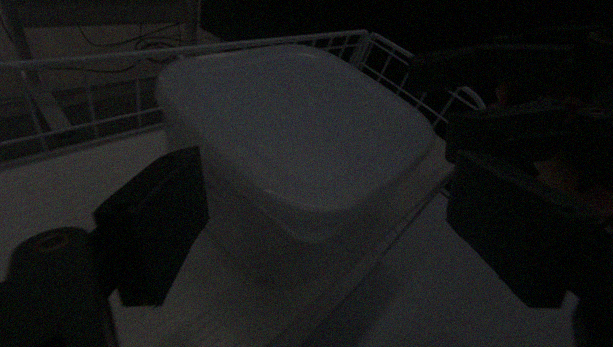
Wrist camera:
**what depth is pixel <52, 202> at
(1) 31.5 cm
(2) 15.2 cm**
2

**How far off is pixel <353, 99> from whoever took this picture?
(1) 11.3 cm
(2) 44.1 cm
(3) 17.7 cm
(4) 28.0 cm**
3

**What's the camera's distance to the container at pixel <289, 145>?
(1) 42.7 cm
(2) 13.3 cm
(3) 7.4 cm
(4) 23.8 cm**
2

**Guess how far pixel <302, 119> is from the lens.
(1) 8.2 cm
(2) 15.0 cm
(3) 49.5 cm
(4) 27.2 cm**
2

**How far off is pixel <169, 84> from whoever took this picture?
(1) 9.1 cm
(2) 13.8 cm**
2

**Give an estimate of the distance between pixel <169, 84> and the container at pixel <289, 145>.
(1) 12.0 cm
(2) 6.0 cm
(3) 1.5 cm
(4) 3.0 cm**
2

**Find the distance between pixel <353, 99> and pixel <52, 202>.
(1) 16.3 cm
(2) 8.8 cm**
1

